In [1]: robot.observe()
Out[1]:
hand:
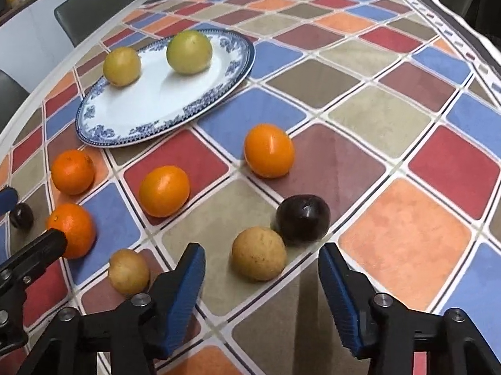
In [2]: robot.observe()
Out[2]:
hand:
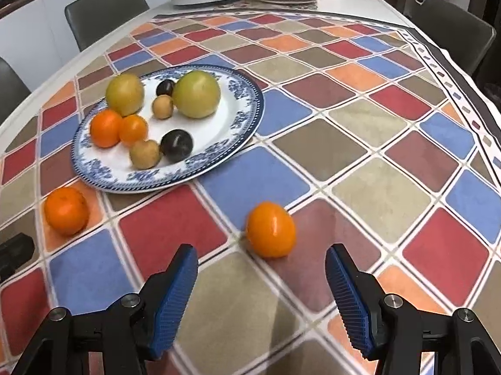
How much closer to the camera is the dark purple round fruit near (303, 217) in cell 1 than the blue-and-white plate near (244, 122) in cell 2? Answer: 4.5 in
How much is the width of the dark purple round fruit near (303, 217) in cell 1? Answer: About 1.2 in
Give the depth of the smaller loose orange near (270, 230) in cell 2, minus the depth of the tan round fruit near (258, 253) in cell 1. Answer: 1.3 in
